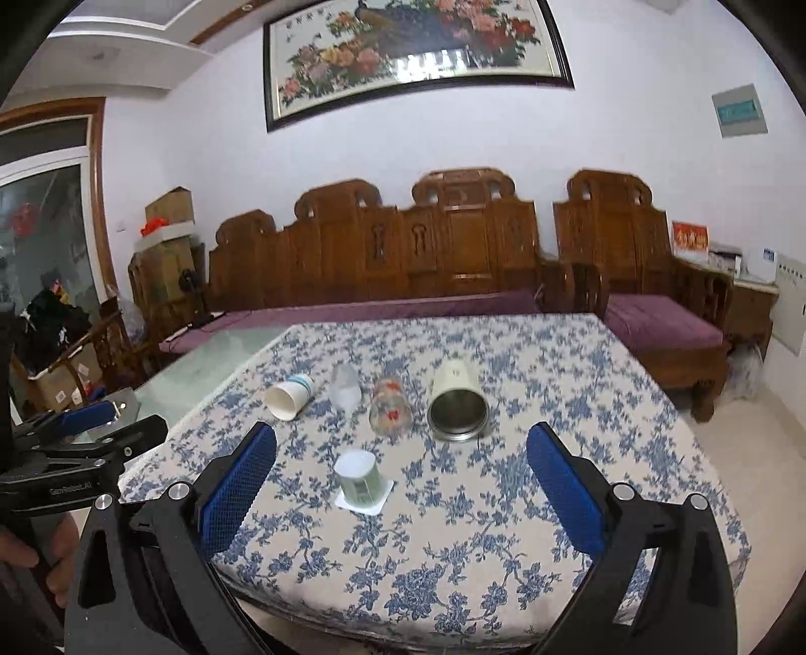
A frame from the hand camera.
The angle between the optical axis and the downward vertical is 69 deg.
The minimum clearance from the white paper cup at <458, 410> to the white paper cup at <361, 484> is 11.3 cm.
